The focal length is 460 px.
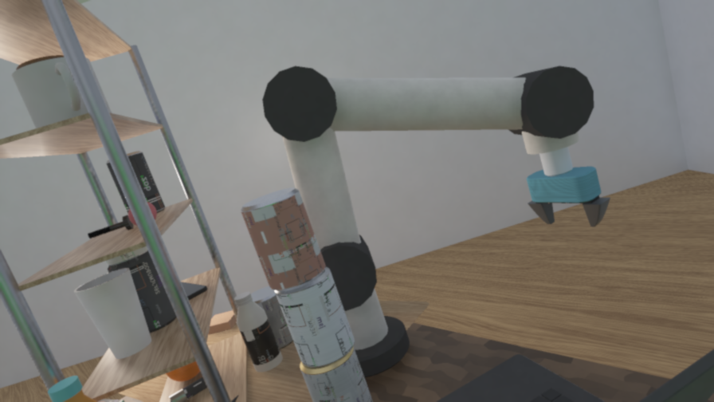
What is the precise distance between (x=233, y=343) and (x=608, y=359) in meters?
1.55

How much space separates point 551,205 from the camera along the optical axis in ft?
2.60

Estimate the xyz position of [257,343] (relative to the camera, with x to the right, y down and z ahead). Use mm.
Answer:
(-179, 256, 826)

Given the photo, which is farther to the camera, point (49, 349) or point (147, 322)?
point (147, 322)

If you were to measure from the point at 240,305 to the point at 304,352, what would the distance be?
0.29m

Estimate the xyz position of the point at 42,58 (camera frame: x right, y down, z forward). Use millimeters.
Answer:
(-441, -199, 643)

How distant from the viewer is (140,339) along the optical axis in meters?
0.66

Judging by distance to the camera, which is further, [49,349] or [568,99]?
[568,99]

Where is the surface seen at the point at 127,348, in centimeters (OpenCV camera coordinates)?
(-32.8, 21.1, 65.4)

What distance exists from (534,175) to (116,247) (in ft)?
2.12

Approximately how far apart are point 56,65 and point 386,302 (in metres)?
0.69

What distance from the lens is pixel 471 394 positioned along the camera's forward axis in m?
0.59

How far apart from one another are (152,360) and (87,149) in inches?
18.40

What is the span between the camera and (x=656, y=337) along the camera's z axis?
6.085ft

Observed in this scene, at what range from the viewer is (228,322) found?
108.0 cm

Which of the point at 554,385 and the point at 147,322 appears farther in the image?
the point at 147,322

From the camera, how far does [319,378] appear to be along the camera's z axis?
1.868ft

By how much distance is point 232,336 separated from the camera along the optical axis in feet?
3.42

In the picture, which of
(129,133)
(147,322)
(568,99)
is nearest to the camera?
(568,99)

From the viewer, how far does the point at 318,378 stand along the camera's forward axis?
1.870 ft

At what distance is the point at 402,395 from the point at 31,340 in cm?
46.8

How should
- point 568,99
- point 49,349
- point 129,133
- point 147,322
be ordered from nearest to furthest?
1. point 49,349
2. point 568,99
3. point 147,322
4. point 129,133

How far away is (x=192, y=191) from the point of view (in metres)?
0.96
